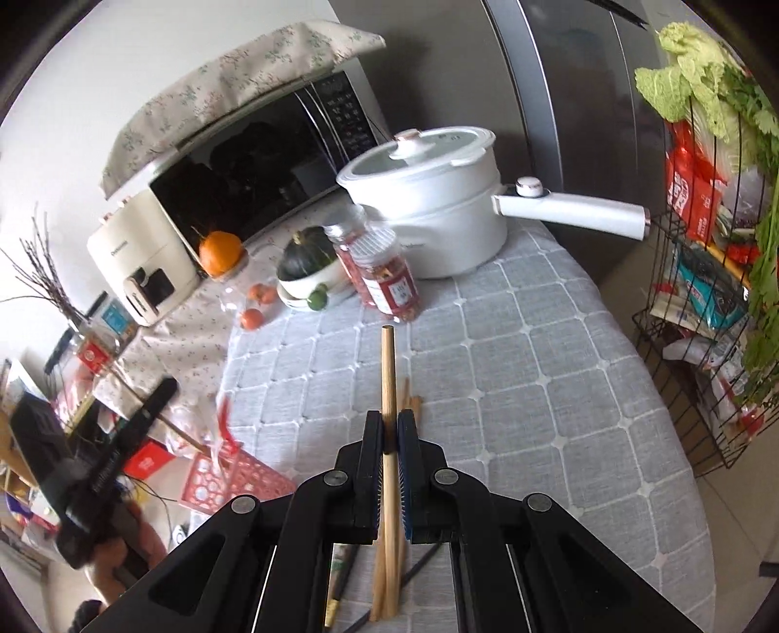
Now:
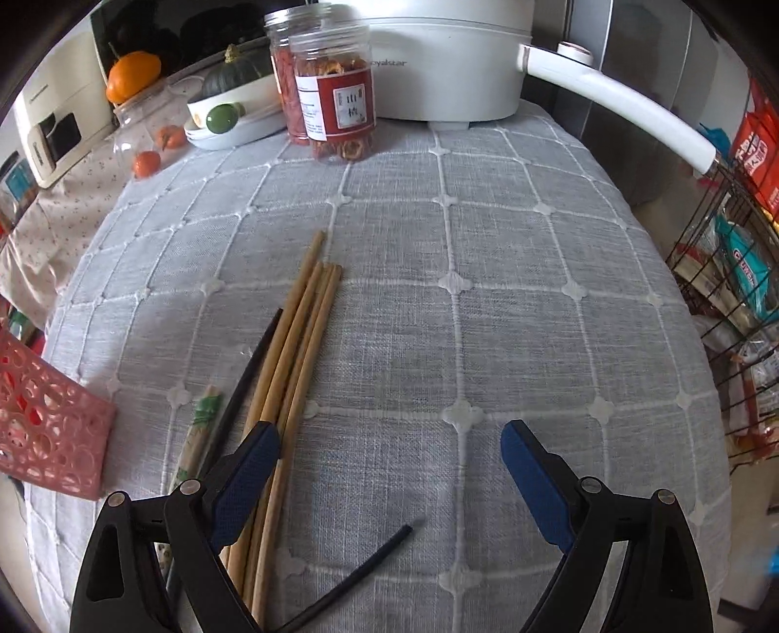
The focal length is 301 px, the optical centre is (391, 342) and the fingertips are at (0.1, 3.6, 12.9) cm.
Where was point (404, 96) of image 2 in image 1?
[430, 263]
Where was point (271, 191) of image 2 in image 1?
[367, 350]
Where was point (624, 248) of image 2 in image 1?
[582, 335]
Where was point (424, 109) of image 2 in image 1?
[445, 269]
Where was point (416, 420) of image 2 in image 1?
[465, 463]
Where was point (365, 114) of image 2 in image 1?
[411, 293]
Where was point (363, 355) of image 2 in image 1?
[438, 438]
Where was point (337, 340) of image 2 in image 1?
[425, 433]
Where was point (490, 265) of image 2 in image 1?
[494, 379]
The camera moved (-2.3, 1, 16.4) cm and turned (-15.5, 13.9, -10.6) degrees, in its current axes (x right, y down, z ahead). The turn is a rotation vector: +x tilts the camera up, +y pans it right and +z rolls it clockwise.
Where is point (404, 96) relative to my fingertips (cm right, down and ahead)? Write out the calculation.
Same point in image 1: (430, 263)
Lens distortion: too large to triangulate
Depth by eye ≈ 20.1 cm
Right of the camera ≈ 1.1 cm
Down from the camera ≈ -22.0 cm
From the fingertips = (right, down, depth) - fingertips = (1.1, -22.0, 20.1) - (0.1, 3.6, 12.9) = (1.0, -25.6, 7.2) cm
Between the fingers? no
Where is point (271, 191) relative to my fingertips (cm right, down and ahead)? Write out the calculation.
Same point in image 1: (367, 350)
Lens distortion: too large to triangulate
Depth by eye ≈ 20.0 cm
Right of the camera ≈ -9.4 cm
Down from the camera ≈ -11.8 cm
From the fingertips = (right, down, depth) - fingertips = (-9.4, -11.8, 20.0) - (0.1, 3.6, 12.9) = (-9.5, -15.4, 7.1) cm
Between the fingers? no
